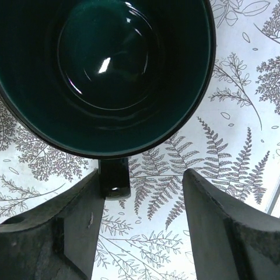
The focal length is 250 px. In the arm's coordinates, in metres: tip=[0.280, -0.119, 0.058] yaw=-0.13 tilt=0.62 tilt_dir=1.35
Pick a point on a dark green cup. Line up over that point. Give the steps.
Dark green cup: pixel (97, 70)
Going straight down, the gripper lands at: (140, 148)
Error right in the picture ≈ -0.029 m
Error up in the picture ≈ 0.060 m
Picture right, in the arm's axes = (cos(yaw), sin(yaw)) = (cos(-0.13), sin(-0.13)) = (0.992, -0.130)
Picture up, in the arm's axes = (-sin(yaw), cos(yaw)) = (0.130, 0.992)
Move = error right × picture right + error up × picture up = -0.029 × (0.992, -0.130) + 0.060 × (0.130, 0.992) = (-0.021, 0.063) m
Target = tip + move = (0.280, -0.119) + (-0.021, 0.063) = (0.259, -0.056) m
Length of the move = √((-0.021)² + 0.063²) = 0.066 m
Lined up to begin with (within 0.02 m)? 0.066 ≥ 0.02, so no
